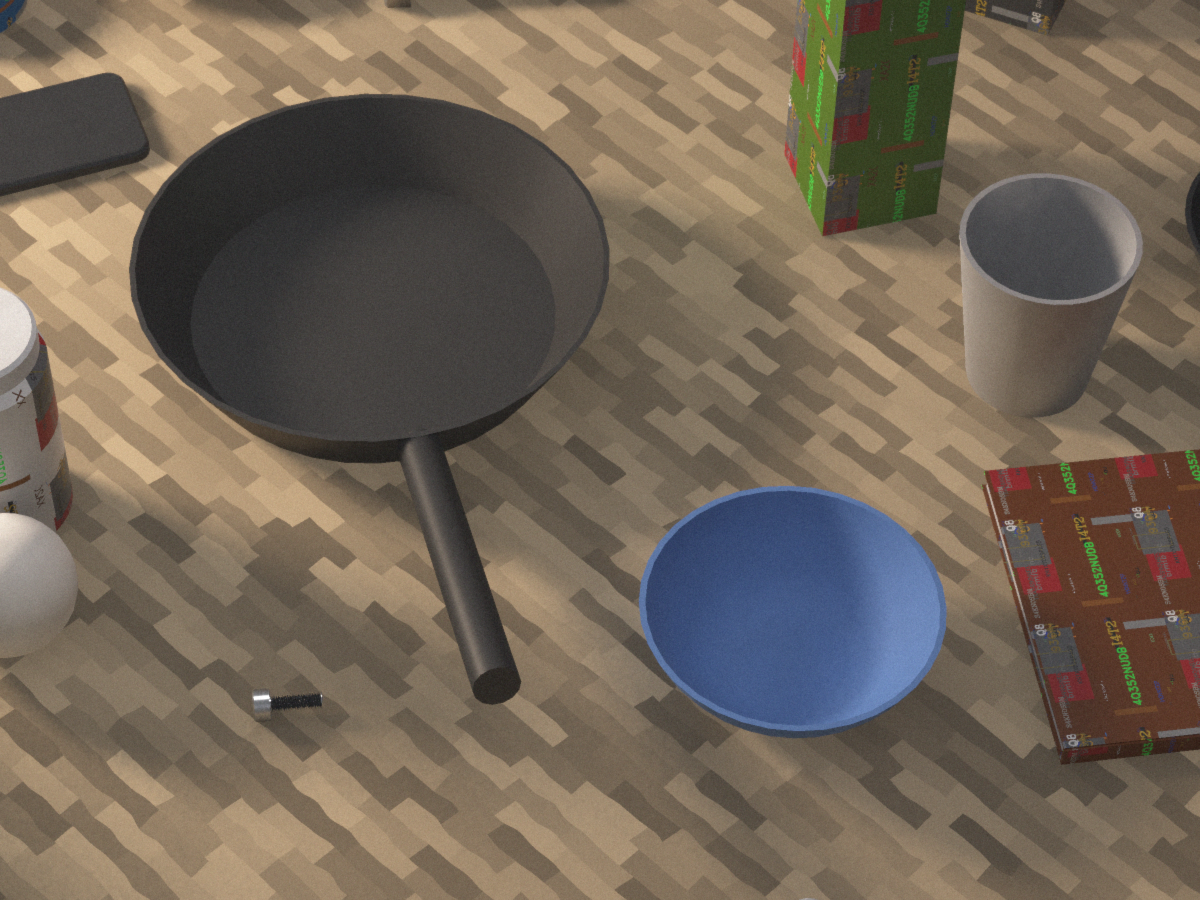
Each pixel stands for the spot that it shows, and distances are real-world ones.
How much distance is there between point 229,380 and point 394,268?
0.365 feet

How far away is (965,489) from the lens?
1.51 meters

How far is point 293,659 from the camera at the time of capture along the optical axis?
1.44 meters

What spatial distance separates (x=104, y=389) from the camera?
60.74 inches

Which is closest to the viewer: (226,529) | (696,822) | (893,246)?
(696,822)

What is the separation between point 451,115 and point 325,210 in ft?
0.27

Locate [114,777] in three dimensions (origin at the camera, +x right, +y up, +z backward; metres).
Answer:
(-0.219, -0.148, -1.393)

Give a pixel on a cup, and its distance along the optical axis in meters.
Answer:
(1042, 260), 1.546 meters

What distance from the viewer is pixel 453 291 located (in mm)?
1584

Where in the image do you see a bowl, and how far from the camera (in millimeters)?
(792, 610), 1454 millimeters

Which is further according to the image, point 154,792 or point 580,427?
point 580,427

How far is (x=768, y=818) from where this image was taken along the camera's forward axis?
4.540 ft

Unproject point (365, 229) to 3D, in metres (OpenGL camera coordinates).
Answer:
(-0.123, 0.115, -1.612)

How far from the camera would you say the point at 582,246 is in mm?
1568

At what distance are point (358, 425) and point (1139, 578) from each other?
0.39m

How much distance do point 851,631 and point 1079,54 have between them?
16.98 inches

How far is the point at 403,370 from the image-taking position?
5.080 feet

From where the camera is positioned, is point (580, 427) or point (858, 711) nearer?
point (858, 711)

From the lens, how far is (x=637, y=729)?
4.639ft
